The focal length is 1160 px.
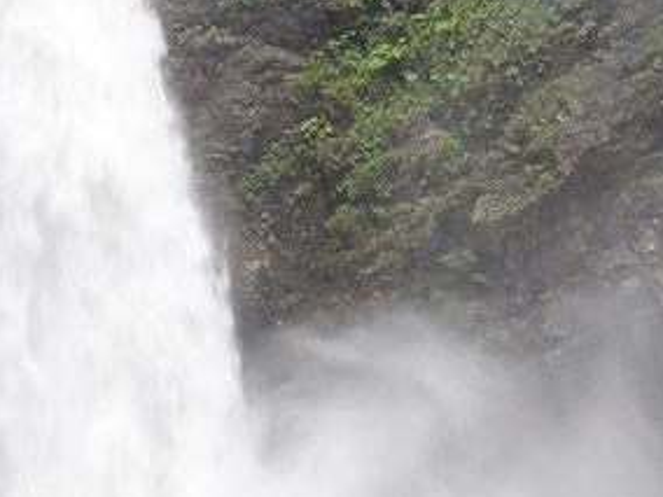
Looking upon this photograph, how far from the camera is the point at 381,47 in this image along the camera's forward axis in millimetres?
21468

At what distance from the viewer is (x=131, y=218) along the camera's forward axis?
19495 millimetres

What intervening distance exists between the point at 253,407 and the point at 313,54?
6777mm

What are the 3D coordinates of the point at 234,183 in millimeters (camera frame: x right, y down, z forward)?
(-1780, -1172, 20974)

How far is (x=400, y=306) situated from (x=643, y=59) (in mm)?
5356

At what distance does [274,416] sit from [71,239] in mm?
4624

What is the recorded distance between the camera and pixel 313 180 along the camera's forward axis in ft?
68.4

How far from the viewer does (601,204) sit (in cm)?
1853

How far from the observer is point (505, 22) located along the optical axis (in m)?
20.6

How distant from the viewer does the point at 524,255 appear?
61.6 feet

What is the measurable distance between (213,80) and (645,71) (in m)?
7.53

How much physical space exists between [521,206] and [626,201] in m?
1.54

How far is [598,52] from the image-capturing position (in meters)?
19.5

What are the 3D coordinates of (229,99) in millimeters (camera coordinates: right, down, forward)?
(-1908, -2741, 21492)

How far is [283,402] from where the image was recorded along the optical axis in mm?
19930

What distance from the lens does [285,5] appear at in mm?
22261

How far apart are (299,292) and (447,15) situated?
5622mm

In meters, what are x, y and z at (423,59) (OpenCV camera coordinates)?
(1.56, -3.31, 21.06)
